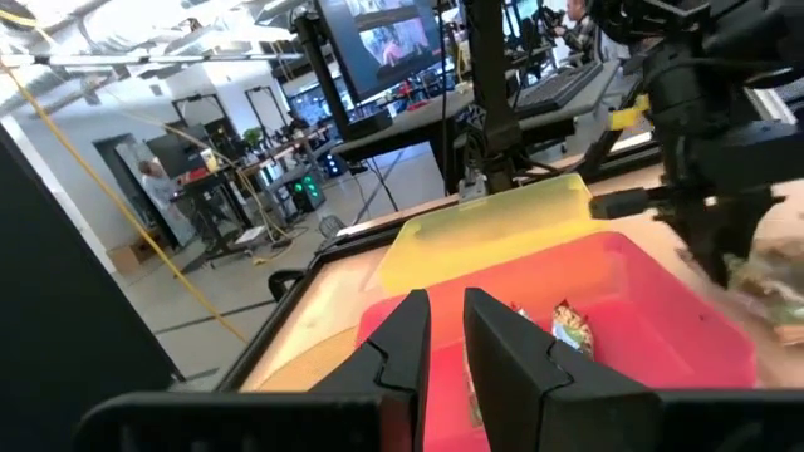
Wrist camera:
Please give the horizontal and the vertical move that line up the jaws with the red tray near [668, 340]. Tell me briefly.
The offset is 195 mm right and 134 mm down.

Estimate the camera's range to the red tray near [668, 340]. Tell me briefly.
The camera is 315 mm from the red tray near [668, 340].

